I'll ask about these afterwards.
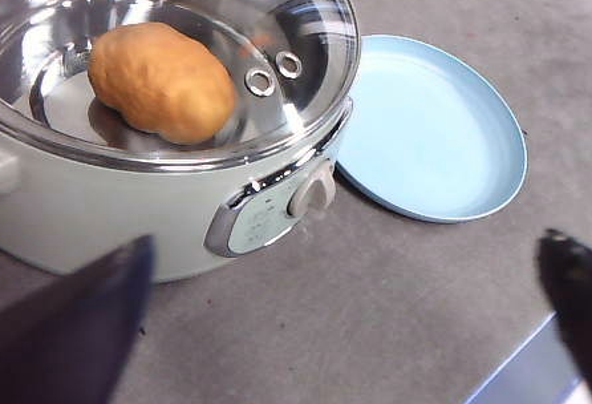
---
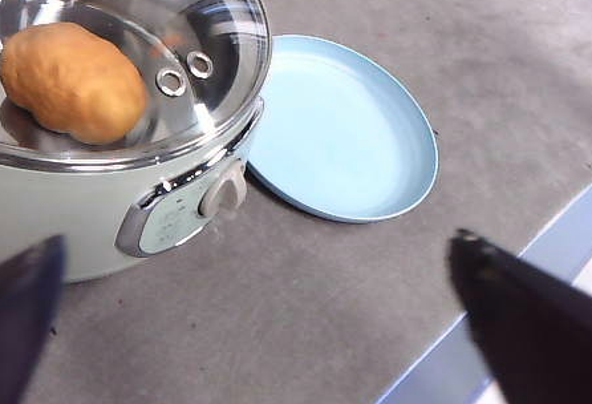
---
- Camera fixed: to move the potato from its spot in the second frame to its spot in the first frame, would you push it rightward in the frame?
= yes
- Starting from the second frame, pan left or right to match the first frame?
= left
